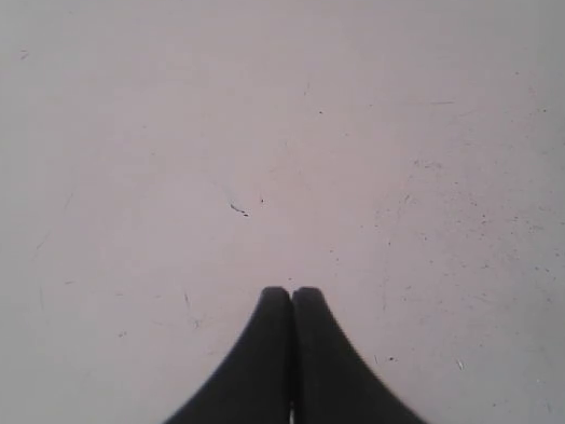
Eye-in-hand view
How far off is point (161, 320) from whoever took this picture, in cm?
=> 25.9 cm
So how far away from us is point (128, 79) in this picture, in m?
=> 0.410 m
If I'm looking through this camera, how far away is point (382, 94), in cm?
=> 41.8 cm
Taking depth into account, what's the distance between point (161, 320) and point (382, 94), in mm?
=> 256 mm
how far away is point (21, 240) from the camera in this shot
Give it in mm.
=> 289 mm
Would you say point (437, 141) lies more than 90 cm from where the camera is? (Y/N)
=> N
